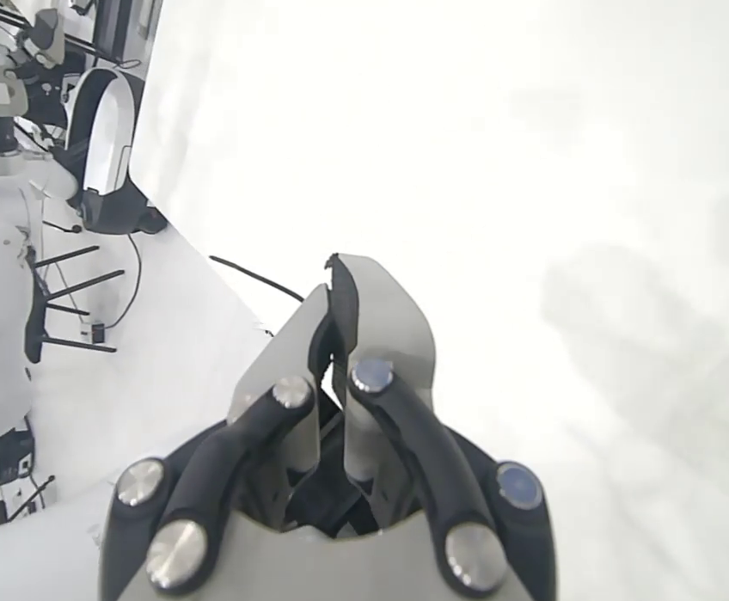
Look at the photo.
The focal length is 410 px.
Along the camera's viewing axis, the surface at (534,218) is 10.0 in out.
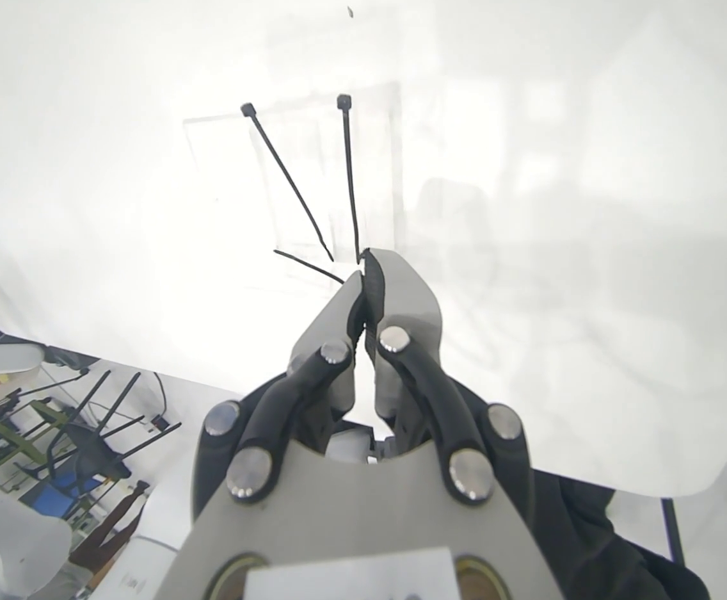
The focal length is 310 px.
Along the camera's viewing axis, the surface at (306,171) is 6.7 in out.
